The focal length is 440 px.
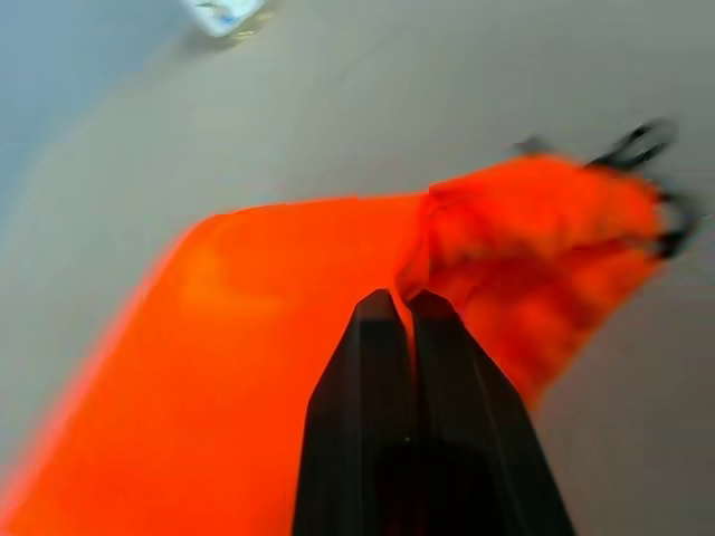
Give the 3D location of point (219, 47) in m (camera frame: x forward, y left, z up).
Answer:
(0.404, 0.130, 0.208)

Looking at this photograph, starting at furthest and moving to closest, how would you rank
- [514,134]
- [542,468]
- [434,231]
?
1. [514,134]
2. [434,231]
3. [542,468]

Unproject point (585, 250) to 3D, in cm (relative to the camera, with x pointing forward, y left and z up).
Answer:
(10.0, -5.1, 0.5)

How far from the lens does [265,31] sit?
0.37 m

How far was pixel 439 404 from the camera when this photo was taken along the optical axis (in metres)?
0.06

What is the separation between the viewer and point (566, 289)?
99 mm

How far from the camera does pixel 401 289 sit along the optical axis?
88 millimetres

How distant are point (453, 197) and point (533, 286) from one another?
0.089 ft

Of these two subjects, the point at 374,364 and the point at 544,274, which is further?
the point at 544,274

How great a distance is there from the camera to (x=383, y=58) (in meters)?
0.24

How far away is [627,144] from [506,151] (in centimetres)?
3.8

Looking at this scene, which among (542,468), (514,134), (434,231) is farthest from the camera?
(514,134)

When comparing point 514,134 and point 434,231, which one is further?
point 514,134

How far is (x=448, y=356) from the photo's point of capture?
0.227 ft

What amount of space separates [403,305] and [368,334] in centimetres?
1.2

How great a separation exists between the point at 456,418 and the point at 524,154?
10.9 cm

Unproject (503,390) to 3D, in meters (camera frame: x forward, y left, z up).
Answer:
(0.065, -0.021, -0.018)

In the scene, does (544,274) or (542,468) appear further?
(544,274)

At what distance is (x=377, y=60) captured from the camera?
23.9 centimetres

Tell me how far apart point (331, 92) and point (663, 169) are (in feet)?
0.59

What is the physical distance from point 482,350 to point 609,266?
4.7 cm

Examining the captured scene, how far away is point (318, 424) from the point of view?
0.06 m

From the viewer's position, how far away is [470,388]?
0.07 metres
